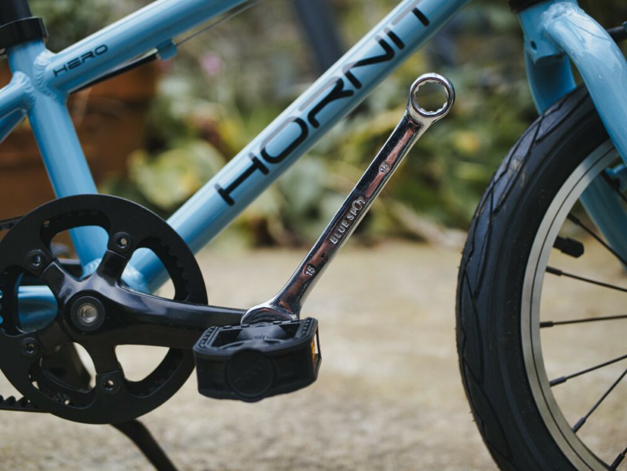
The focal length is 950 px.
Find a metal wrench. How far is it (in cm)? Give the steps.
Position in the image: (354, 206)
Opposite edges: (269, 321), (446, 78)
Apparent span = sqrt((446 - 269)^2 + (321 - 78)^2) = 301 px
Real span ≈ 17.8 cm
Depth = focal length * real span / apparent span = 950 * 17.8 / 301 = 56.2 cm
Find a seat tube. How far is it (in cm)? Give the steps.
Position in the image: (57, 143)
Opposite edges: (24, 43), (95, 259)
Apparent span = sqrt((95 - 24)^2 + (259 - 43)^2) = 227 px
Real span ≈ 14.7 cm
Depth = focal length * real span / apparent span = 950 * 14.7 / 227 = 61.5 cm
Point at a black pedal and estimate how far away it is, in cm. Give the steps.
Position in the image: (258, 359)
Opposite edges: (196, 370), (319, 349)
Apparent span = sqrt((319 - 196)^2 + (370 - 349)^2) = 125 px
Real span ≈ 6.7 cm
Depth = focal length * real span / apparent span = 950 * 6.7 / 125 = 50.9 cm
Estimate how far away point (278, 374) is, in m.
0.508
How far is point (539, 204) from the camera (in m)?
0.549
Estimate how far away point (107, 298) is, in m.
0.567
